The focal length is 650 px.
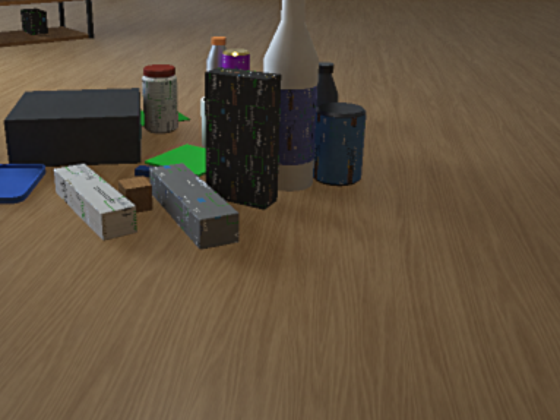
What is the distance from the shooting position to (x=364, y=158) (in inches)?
43.21

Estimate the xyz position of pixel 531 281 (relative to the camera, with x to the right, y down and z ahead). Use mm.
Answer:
(266, 75, 741)

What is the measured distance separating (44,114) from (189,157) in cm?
24.3

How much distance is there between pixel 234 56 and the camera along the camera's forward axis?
1238 millimetres

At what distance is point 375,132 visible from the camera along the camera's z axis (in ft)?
4.060

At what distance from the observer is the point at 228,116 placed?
86.1 centimetres

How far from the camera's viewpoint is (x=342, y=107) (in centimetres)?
96.8

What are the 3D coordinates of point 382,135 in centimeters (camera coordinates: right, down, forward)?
(18.5, -13.8, 122.1)

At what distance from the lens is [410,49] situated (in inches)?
81.83

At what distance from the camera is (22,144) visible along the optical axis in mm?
993

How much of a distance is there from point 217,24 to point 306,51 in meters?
1.799

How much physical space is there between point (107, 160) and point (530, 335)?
666 mm

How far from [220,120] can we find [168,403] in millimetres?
439

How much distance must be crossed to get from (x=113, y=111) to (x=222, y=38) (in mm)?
348

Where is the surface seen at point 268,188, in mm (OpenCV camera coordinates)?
(-16, -30, 884)

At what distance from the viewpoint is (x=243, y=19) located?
2.709 meters

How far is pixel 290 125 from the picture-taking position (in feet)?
3.000
